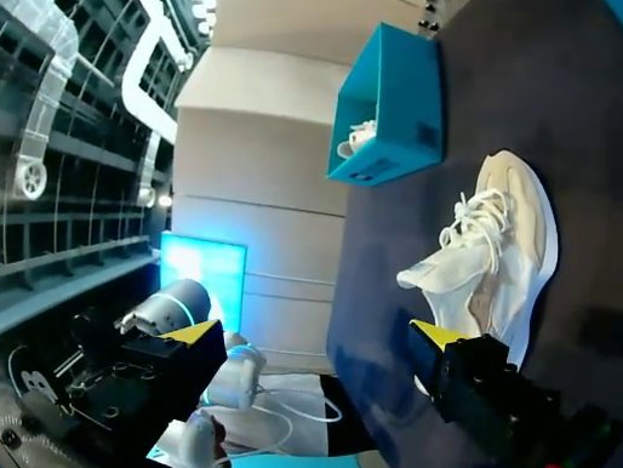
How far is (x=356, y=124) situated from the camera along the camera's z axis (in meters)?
0.750

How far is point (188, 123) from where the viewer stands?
155.8cm

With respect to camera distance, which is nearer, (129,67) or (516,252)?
(516,252)

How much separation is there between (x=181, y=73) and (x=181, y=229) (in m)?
5.784

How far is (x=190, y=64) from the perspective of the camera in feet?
16.063

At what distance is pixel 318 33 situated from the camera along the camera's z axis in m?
1.594

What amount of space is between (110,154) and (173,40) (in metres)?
2.996

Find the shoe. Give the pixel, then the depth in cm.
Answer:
[499,243], 18.8 cm

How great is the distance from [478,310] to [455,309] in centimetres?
7.4

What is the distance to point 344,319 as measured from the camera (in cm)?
83.2

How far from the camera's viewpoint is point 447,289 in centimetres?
17.7

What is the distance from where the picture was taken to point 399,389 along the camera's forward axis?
42.9cm

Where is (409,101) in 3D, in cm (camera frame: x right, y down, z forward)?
(17.6, -24.1, 39.5)

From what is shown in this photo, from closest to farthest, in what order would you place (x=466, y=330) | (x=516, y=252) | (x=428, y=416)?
(x=516, y=252), (x=466, y=330), (x=428, y=416)

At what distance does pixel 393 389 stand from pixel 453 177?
17.21 inches

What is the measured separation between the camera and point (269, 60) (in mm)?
1718

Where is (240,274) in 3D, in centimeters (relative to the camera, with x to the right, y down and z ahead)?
(-49.8, 28.5, 173.6)

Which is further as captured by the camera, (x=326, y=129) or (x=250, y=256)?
(x=250, y=256)
